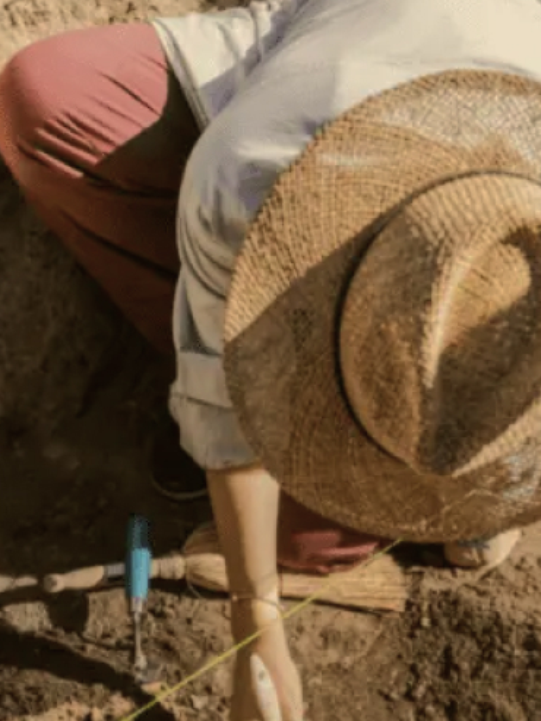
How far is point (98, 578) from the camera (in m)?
2.60
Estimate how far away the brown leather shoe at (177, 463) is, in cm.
287.1
